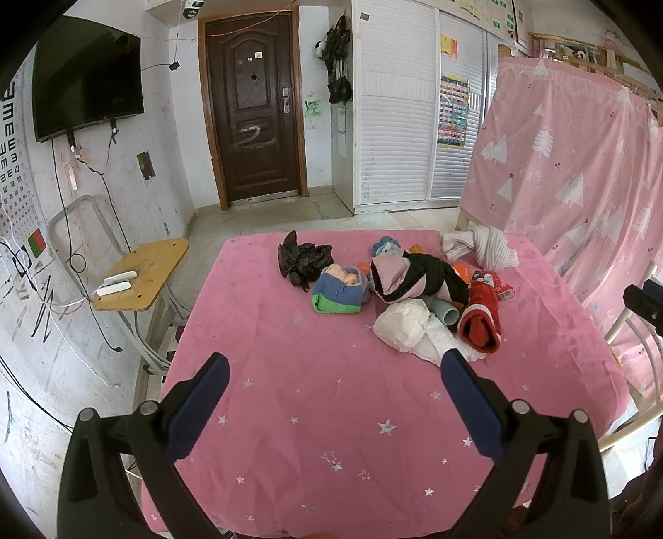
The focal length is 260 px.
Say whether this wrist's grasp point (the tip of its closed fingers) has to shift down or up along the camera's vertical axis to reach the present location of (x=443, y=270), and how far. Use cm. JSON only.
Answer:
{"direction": "up", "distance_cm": 4.8}

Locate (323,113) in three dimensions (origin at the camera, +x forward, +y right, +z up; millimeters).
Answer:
(2011, -87, 1597)

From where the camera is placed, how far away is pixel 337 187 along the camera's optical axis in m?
2.369

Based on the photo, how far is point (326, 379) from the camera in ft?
0.719

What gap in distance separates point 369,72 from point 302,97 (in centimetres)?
76.7

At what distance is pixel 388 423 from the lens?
0.184 m

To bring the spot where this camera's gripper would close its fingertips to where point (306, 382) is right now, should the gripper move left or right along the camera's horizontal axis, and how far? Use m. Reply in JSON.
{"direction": "left", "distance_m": 0.023}

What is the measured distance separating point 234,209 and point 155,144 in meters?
1.115

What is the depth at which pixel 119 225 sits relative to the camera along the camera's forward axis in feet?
2.897

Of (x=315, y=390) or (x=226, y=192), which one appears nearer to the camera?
(x=315, y=390)

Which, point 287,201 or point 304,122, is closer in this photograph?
point 304,122

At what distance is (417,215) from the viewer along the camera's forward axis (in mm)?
2129

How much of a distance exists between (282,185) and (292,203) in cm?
26.1

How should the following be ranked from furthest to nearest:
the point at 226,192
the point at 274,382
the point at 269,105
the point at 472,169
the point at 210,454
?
1. the point at 226,192
2. the point at 269,105
3. the point at 472,169
4. the point at 274,382
5. the point at 210,454

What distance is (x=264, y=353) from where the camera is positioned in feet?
0.790

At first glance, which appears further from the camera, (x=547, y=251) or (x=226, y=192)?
(x=226, y=192)

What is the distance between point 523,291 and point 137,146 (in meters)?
1.840

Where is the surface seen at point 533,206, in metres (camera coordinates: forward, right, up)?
(1.112, 1.186, 0.457)

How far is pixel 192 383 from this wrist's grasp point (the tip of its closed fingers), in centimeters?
7.3

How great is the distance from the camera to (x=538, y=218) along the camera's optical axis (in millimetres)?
1097

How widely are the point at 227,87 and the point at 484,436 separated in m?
2.608

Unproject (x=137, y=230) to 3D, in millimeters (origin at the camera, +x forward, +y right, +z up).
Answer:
(1085, -1083, 295)

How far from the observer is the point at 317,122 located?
206.1 centimetres

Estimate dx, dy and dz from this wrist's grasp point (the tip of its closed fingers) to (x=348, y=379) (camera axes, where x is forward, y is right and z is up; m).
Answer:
(0.089, 0.014, -0.052)

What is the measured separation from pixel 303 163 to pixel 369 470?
2.520 m

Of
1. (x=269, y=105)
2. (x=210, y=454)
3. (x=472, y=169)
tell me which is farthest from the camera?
(x=269, y=105)

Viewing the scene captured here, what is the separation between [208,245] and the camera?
1836 millimetres
